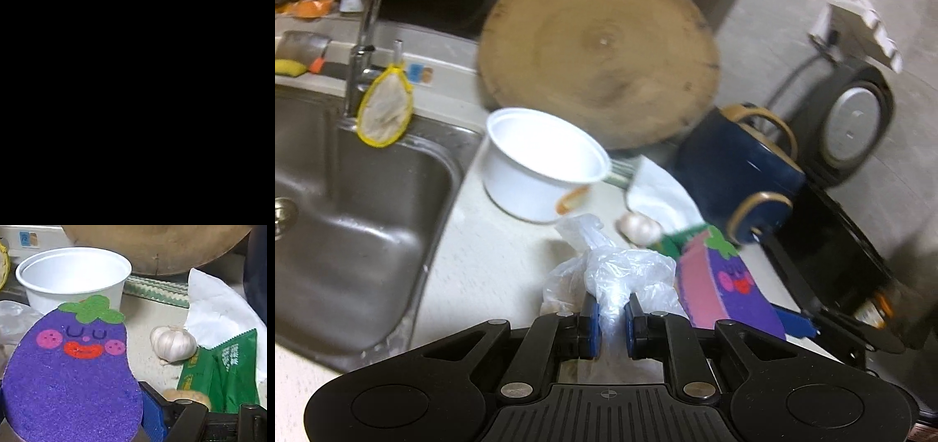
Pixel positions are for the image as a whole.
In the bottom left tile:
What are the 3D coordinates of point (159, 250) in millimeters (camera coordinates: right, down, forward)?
(45, -133, 484)

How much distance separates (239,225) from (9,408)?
0.420 m

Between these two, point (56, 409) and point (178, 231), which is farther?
point (178, 231)

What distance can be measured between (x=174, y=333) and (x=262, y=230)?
0.166m

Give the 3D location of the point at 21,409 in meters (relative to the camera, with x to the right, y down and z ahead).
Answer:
(-0.041, 0.030, 0.108)

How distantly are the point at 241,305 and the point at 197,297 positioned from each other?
64 millimetres

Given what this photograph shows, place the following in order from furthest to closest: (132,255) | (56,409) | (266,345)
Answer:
(132,255), (266,345), (56,409)

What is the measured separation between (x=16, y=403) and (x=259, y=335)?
11.80 inches

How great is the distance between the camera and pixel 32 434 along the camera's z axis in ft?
0.334

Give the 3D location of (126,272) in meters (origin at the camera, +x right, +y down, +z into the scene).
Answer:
(-0.007, -0.075, 0.377)

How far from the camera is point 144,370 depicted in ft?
1.119

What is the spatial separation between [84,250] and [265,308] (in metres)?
0.262

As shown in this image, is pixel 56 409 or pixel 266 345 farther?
pixel 266 345

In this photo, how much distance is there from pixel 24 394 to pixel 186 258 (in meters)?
0.405

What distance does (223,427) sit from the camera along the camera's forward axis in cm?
9.2

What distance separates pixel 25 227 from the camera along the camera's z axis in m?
0.638

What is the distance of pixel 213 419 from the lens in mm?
95

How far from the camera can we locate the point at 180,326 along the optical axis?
0.419 metres

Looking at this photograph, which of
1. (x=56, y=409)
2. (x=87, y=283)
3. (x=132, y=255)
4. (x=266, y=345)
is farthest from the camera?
(x=132, y=255)

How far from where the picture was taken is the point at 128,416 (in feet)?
0.367

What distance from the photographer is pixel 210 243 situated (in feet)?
1.464

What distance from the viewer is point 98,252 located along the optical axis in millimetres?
427
